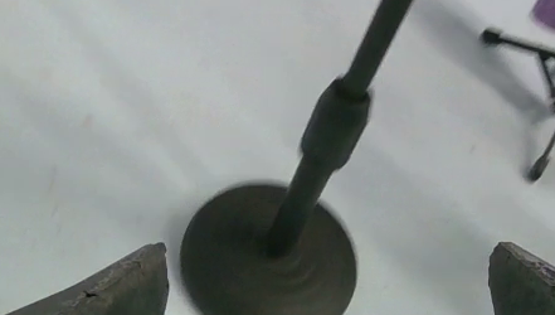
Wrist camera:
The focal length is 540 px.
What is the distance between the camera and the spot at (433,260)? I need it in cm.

37.1 cm.

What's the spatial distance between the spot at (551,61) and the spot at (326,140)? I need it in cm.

38.3 cm.

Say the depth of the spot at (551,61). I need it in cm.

51.6 cm.

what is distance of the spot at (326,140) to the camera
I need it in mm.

240 mm.

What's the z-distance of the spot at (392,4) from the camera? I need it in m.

0.197 m.

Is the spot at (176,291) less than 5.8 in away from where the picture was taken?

Nope.

